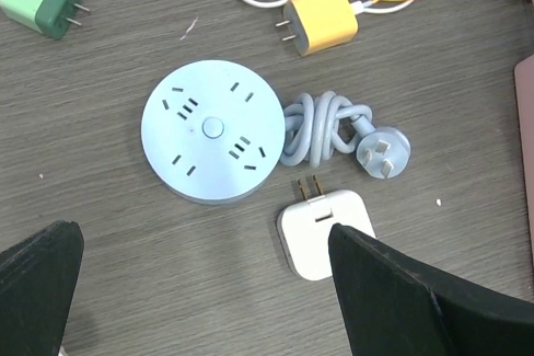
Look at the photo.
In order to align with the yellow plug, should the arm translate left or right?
Right
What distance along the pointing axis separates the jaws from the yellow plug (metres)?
0.217 metres
